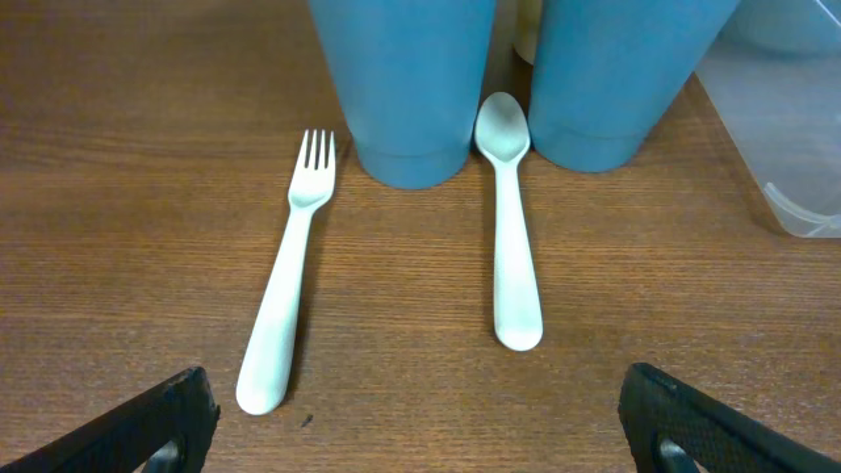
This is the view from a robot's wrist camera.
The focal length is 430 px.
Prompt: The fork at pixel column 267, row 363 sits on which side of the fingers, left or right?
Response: Left.

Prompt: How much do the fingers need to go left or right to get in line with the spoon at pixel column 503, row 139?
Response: 5.0 cm to the right.

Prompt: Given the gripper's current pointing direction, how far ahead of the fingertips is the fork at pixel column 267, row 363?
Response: Approx. 7.5 cm.

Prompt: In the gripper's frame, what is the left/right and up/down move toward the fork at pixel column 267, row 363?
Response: 6.8 cm to the left, 6.2 cm down.

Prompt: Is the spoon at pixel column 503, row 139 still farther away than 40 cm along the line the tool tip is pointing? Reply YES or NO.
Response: NO.

